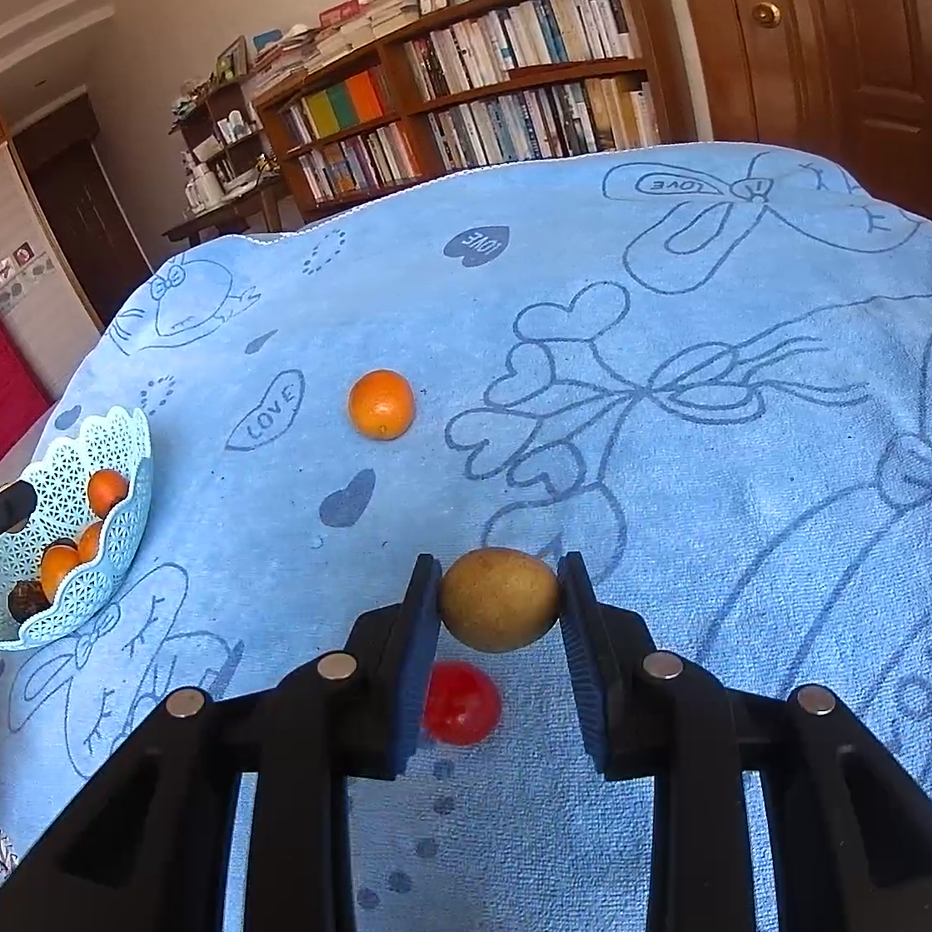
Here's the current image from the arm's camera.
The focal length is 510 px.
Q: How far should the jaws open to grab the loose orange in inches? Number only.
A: 1.5
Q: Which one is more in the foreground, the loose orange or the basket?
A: loose orange
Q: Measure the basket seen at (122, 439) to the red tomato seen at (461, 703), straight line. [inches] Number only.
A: 13.6
